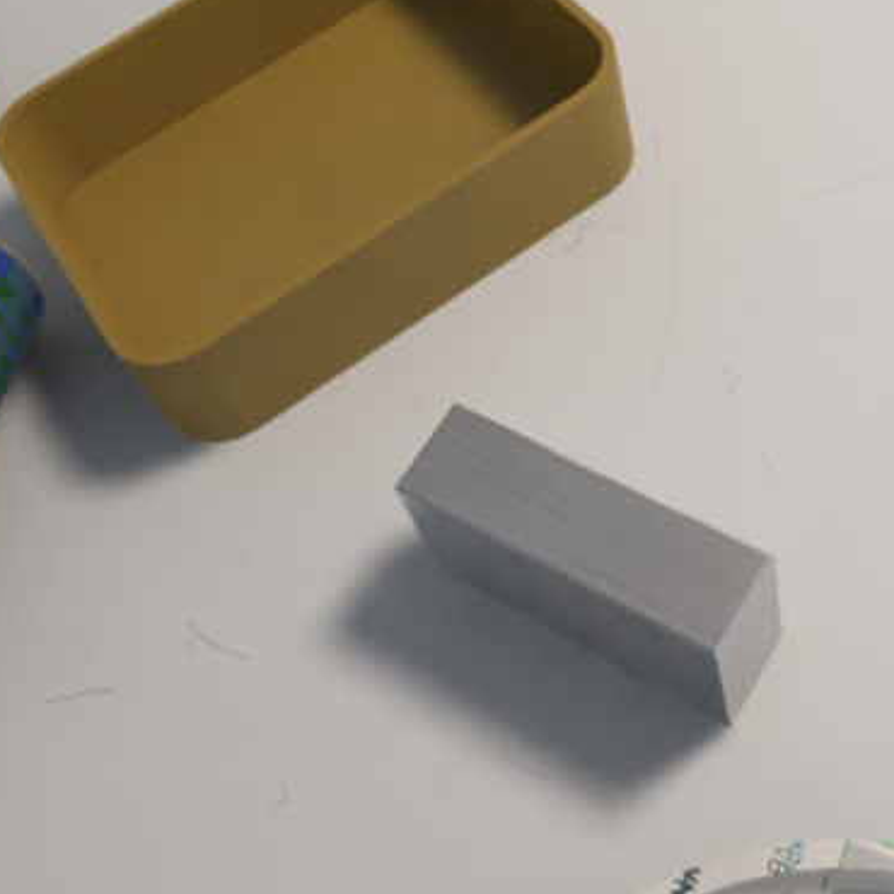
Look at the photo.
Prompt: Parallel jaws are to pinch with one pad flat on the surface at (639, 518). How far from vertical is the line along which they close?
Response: 0°

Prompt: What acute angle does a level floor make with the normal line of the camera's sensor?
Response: 58°

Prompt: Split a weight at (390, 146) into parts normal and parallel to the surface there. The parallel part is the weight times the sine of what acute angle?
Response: 0°

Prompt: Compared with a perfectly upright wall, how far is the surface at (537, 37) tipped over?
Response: 1°

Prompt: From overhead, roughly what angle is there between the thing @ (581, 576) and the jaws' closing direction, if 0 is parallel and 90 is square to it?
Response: 32°

